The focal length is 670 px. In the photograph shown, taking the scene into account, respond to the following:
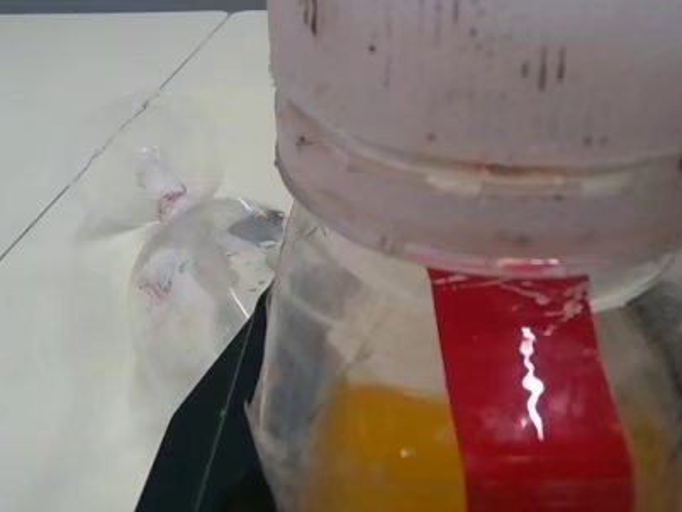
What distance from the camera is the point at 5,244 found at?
0.34 m

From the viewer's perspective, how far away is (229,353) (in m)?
0.07

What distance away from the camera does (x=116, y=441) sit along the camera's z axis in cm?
23.4

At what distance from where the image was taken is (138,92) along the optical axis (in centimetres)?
46.2

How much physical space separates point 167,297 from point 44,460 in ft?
0.23

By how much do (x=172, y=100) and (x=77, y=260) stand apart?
164mm

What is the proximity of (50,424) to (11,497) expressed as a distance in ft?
0.09

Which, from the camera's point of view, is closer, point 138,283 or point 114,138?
point 138,283

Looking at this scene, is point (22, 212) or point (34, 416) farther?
point (22, 212)

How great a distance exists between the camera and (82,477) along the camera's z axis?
224 millimetres

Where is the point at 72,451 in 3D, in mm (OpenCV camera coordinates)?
(-88, 64, 233)

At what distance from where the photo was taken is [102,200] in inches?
13.97

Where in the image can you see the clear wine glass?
(168, 233)

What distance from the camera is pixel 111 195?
0.36m

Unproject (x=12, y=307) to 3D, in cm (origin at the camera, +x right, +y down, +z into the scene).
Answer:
(-13.7, 2.1, 29.6)

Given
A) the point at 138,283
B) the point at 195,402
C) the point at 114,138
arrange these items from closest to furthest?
the point at 195,402 → the point at 138,283 → the point at 114,138

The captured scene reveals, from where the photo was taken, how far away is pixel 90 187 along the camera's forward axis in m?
0.37
